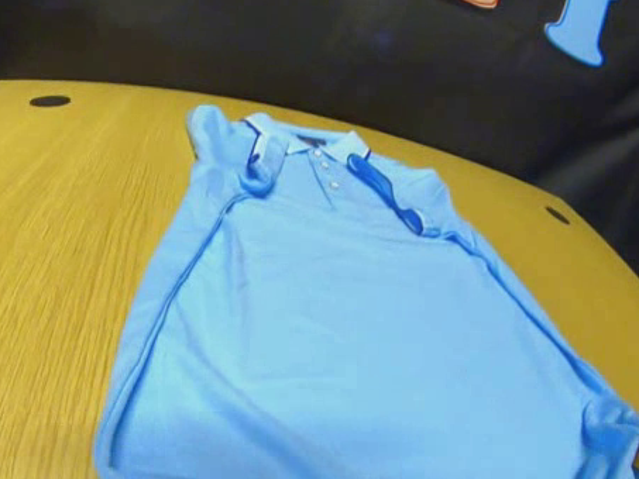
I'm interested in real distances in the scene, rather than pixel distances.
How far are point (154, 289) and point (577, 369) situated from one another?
1.082 feet

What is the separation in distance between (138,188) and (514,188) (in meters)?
0.657

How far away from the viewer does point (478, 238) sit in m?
0.439

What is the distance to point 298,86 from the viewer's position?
2.160 ft

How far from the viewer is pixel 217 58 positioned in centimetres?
60.0

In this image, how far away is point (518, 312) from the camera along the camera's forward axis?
36.2 centimetres

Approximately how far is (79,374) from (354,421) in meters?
0.139

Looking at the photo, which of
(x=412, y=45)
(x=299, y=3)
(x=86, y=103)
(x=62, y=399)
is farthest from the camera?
(x=412, y=45)

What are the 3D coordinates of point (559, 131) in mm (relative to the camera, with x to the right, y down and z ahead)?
(474, -267, 783)

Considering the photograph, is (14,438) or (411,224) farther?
(411,224)

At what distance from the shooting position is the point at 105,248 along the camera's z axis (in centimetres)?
26.4

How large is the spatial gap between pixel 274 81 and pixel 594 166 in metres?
0.694

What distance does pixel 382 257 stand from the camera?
358mm

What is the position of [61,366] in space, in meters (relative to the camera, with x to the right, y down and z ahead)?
(-0.121, 0.064, 0.178)

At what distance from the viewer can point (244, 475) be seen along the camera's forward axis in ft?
0.536

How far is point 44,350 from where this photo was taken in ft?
0.598

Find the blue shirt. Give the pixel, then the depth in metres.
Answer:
[358, 375], 0.237 metres

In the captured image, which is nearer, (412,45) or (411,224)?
(411,224)
